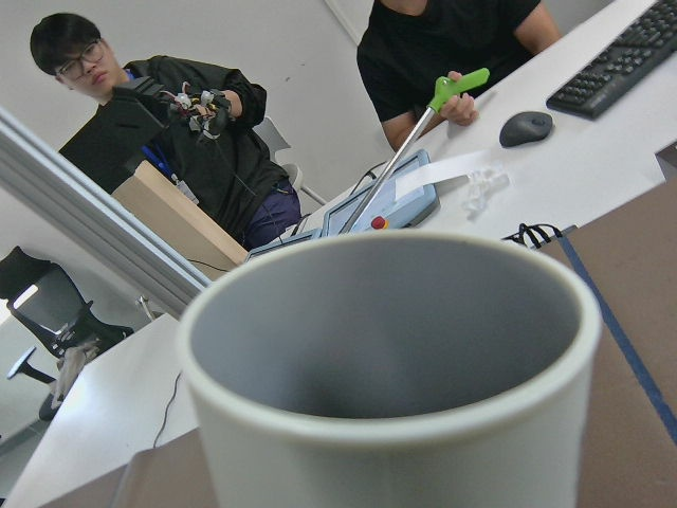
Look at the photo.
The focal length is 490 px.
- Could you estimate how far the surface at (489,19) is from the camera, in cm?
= 116.7
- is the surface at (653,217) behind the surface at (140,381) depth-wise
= nope
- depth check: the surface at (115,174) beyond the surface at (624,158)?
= yep
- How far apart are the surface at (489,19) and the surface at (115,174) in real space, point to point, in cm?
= 96.9
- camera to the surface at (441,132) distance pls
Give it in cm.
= 114.9
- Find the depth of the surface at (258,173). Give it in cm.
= 158.2
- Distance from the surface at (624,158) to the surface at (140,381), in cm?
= 123.7
